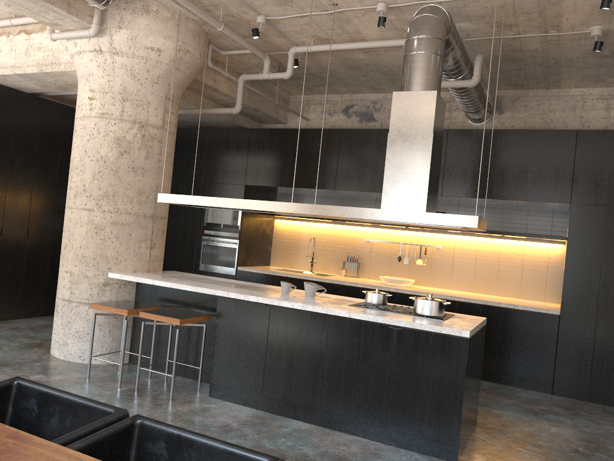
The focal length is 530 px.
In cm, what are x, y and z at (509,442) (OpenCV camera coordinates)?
(166, 173, 434)

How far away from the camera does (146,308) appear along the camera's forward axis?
4.93 metres

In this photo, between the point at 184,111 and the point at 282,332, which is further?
the point at 184,111

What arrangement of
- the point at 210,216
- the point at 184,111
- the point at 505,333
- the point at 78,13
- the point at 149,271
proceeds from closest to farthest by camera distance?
the point at 78,13 → the point at 149,271 → the point at 505,333 → the point at 184,111 → the point at 210,216

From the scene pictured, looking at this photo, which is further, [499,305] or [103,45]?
[499,305]

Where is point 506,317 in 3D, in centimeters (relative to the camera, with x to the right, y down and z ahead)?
(235, 102, 627)

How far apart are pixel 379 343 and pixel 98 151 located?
3432mm

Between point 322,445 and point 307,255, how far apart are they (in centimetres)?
479

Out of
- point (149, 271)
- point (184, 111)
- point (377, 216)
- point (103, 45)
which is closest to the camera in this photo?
point (377, 216)

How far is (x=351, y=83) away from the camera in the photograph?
782 cm

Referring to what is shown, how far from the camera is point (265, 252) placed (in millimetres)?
8638

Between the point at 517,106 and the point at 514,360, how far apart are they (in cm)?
343

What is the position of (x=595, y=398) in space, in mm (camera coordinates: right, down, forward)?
(3169, 1839, 5836)

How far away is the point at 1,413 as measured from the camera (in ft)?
7.77

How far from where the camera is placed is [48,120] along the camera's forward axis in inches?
289

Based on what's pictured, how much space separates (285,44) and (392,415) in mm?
4483

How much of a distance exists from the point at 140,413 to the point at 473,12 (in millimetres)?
4651

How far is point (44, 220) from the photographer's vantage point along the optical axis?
292 inches

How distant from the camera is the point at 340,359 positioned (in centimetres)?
421

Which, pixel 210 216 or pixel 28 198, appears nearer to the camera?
pixel 28 198

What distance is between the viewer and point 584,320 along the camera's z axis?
5.92m

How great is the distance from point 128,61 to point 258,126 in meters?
3.71

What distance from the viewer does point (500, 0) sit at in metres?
4.79
